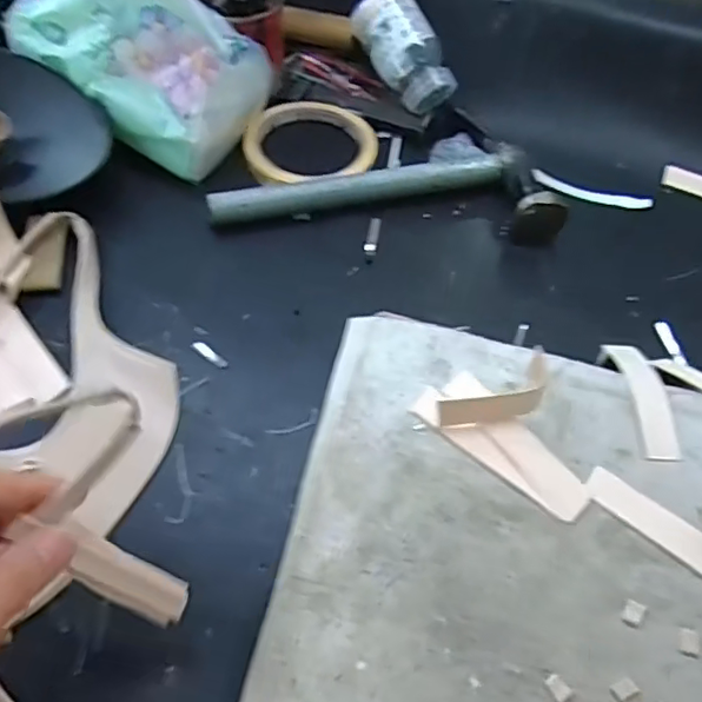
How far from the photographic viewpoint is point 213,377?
38.3cm

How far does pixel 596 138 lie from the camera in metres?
0.531

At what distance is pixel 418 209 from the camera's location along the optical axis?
0.475 m

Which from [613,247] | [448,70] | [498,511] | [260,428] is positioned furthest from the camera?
[448,70]

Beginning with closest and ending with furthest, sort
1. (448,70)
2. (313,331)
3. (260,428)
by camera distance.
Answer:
1. (260,428)
2. (313,331)
3. (448,70)

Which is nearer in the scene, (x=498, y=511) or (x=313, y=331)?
(x=498, y=511)

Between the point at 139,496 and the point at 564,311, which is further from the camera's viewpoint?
the point at 564,311

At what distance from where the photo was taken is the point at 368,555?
0.304 m

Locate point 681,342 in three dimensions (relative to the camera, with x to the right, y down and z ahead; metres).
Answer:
(0.204, -0.005, 0.419)

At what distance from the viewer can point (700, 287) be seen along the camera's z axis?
1.470ft

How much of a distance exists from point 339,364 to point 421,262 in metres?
0.118

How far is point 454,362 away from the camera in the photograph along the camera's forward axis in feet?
1.206

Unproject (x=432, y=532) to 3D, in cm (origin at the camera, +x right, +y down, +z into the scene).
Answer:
(3.8, 8.4, 31.3)

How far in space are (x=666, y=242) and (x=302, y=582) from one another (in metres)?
0.345

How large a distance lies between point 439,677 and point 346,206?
301mm

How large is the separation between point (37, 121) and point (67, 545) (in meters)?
0.330

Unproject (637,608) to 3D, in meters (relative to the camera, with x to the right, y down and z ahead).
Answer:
(0.126, 0.113, 0.297)

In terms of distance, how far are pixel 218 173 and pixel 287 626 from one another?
0.317 meters

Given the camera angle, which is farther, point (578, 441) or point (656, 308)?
point (656, 308)

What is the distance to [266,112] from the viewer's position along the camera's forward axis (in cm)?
50.9

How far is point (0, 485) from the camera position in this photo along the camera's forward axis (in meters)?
0.245

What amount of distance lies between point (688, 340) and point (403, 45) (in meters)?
0.290

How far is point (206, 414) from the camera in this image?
0.370 meters
